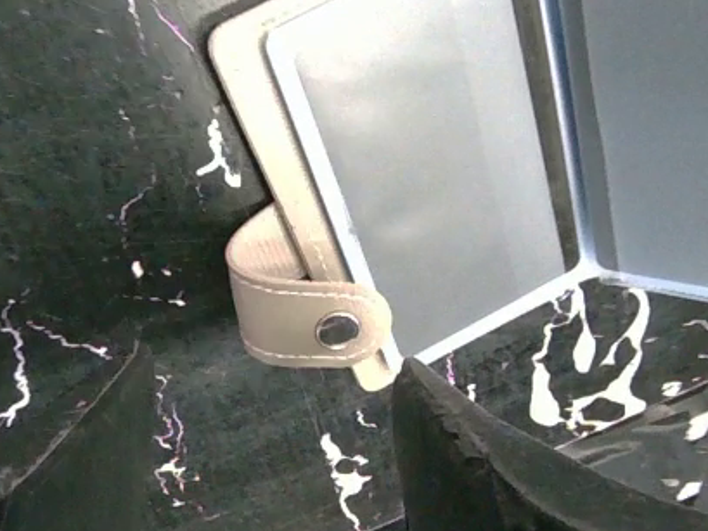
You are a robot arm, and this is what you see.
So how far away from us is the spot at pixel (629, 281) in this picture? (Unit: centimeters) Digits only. 19.6
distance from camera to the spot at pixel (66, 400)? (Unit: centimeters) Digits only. 11.1
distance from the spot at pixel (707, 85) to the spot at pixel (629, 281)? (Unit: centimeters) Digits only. 5.9
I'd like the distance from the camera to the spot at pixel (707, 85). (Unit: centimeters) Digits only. 15.2
